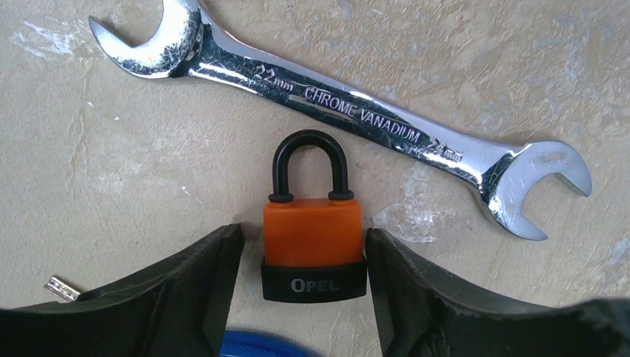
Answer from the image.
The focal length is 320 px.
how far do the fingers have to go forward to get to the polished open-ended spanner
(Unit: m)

0.028 m

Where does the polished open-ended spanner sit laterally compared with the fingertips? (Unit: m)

0.020 m to the right

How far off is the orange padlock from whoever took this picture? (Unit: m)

0.131 m

